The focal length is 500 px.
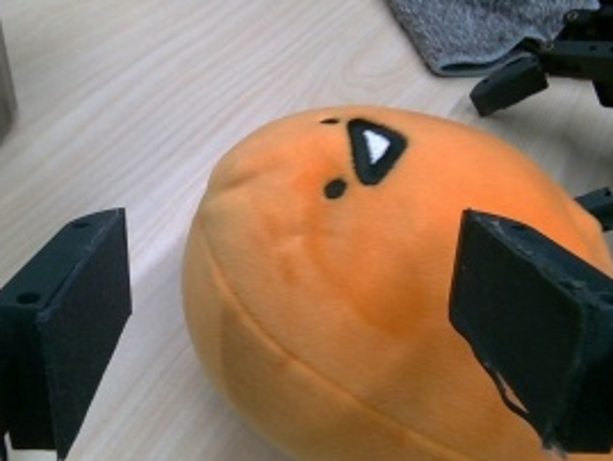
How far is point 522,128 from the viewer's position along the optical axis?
0.325m

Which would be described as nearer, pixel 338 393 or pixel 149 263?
pixel 338 393

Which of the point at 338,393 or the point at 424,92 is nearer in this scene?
the point at 338,393

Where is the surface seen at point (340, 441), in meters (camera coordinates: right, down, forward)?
(0.008, 0.054, 0.129)

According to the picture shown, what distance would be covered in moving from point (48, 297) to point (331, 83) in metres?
0.277

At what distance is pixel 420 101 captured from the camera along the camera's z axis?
322mm

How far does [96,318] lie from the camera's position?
8.2cm

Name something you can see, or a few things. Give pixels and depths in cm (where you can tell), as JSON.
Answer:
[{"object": "toy", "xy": [372, 286]}, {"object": "cloth", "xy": [472, 5], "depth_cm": 37.6}]

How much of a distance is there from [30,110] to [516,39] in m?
0.311

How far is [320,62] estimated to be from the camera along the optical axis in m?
0.327

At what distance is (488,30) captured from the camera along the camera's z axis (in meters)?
0.362

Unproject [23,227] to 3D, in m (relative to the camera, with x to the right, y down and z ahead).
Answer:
(-0.130, -0.001, 0.214)

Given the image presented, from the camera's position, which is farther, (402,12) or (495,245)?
(402,12)

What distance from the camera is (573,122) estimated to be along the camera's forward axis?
33.9 cm

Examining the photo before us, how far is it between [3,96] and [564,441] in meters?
0.264

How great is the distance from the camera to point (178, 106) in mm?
278

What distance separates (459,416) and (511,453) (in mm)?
15

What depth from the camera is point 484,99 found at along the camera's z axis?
0.312m
